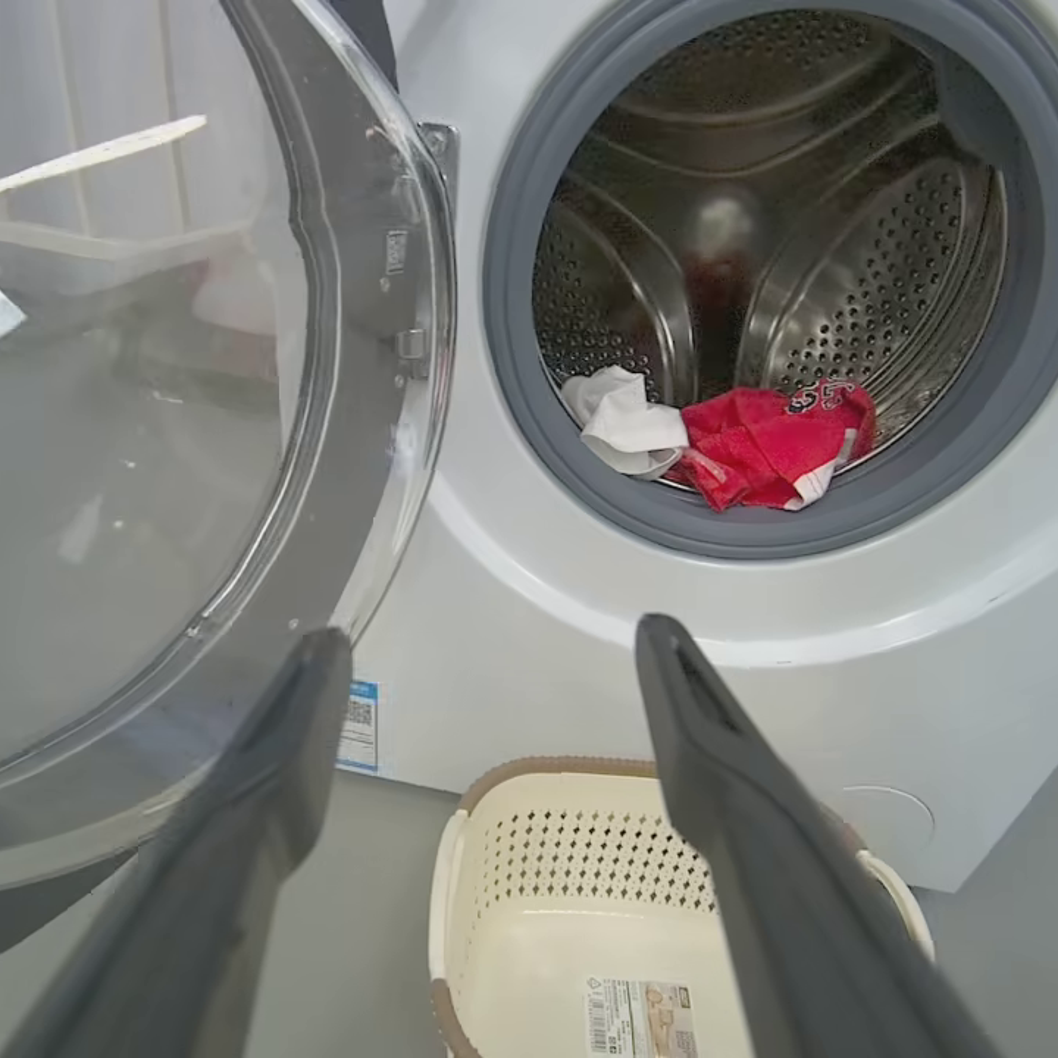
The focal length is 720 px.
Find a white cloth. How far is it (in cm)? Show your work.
Location: (635, 435)
Edge pixels: (581, 376), (670, 465)
Apparent span = sqrt((670 - 581)**2 + (465 - 376)**2) = 126 px
Real span ~ 8.9 cm
Depth = focal length * real span / apparent span = 720 * 8.9 / 126 = 50.9 cm
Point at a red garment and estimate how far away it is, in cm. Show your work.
Location: (772, 443)
Edge pixels: (683, 456), (874, 439)
Apparent span = sqrt((874 - 683)**2 + (456 - 439)**2) = 192 px
Real span ~ 12.2 cm
Depth = focal length * real span / apparent span = 720 * 12.2 / 192 = 45.8 cm
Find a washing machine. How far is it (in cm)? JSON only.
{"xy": [517, 159], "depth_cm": 36.7}
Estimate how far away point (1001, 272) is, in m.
0.387
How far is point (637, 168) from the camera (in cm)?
61.9
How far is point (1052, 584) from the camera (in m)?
0.415
